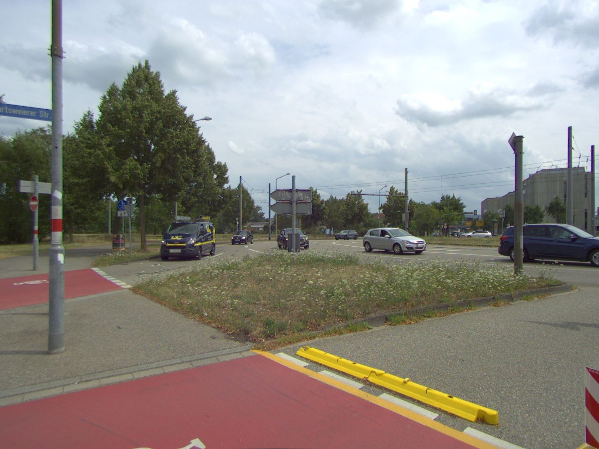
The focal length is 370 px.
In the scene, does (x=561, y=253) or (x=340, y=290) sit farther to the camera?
(x=561, y=253)

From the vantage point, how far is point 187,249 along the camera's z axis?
59.6ft

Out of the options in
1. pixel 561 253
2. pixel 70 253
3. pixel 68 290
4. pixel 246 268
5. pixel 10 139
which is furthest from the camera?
pixel 10 139

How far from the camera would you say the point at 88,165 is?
67.0 feet

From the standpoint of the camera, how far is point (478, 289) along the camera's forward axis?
7652 mm

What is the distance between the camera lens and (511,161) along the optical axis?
10.3 meters

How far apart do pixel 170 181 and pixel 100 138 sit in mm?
6953

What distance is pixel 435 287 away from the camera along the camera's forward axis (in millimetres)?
7647

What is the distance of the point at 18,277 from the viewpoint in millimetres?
10748

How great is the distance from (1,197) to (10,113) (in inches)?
1441

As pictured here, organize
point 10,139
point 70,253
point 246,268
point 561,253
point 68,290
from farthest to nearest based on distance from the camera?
point 10,139 > point 70,253 > point 561,253 > point 246,268 > point 68,290

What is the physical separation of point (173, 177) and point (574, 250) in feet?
66.7

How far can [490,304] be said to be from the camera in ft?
23.5

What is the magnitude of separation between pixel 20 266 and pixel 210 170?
30.0 meters

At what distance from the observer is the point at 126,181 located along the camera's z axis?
21366mm

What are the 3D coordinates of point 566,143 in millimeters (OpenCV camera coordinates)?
(20477, -5947, 29537)

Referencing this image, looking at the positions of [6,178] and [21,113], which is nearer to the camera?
[21,113]

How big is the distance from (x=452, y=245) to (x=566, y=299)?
1871 centimetres

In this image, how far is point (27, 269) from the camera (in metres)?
12.8

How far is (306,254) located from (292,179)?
310 centimetres

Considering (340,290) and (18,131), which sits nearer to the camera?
(340,290)

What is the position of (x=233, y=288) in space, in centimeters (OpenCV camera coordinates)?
(-148, 135, 805)

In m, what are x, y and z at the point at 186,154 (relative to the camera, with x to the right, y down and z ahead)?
(-7.77, -4.59, 24.82)
